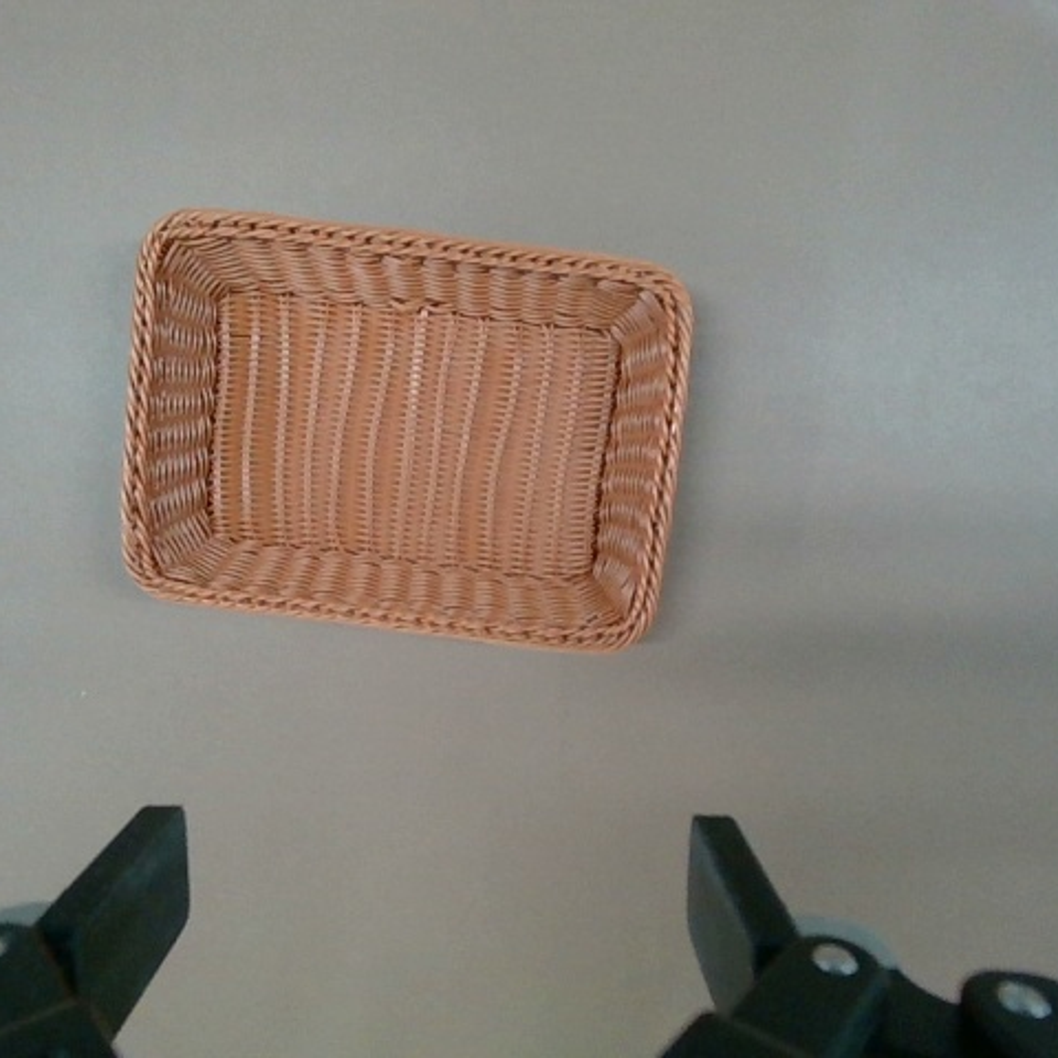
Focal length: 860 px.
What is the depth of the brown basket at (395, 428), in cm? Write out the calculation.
True size ≈ 34.1 cm
Edges: (131, 398), (674, 461)
Size in the image = √((674 − 131)² + (461 − 398)²) = 547 px
Distance from the camera = focal length × true size ÷ size in the image = 860 × 34.1 ÷ 547 = 53.6 cm
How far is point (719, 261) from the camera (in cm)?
58.1
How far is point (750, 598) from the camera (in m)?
0.609
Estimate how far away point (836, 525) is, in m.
0.603
